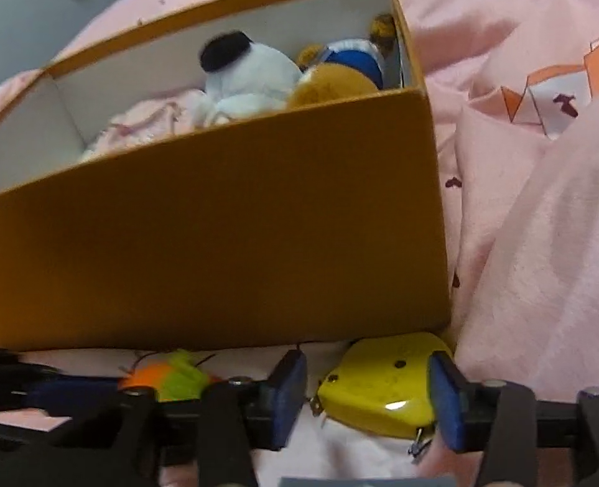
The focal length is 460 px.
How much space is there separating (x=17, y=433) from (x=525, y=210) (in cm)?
19.3

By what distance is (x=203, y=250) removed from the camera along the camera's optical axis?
0.178 m

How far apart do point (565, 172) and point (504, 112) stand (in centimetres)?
11.1

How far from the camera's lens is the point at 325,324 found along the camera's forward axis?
0.676ft

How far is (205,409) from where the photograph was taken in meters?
0.089

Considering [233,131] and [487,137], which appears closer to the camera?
[233,131]

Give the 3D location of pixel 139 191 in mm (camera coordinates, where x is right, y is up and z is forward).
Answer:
(-58, 18, 160)

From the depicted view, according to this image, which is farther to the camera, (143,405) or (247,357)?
(247,357)

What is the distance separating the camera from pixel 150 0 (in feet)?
2.627

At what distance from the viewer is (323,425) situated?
7.79 inches

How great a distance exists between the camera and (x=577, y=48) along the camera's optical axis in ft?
0.827

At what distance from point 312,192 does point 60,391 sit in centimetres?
13.9

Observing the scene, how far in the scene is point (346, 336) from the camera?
0.693ft

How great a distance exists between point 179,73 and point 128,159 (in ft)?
0.741

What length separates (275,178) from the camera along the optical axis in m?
0.151

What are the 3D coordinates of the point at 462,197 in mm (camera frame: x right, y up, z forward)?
(89, 26, 245)

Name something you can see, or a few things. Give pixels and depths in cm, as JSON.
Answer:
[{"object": "yellow toy", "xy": [383, 389], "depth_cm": 18.5}]
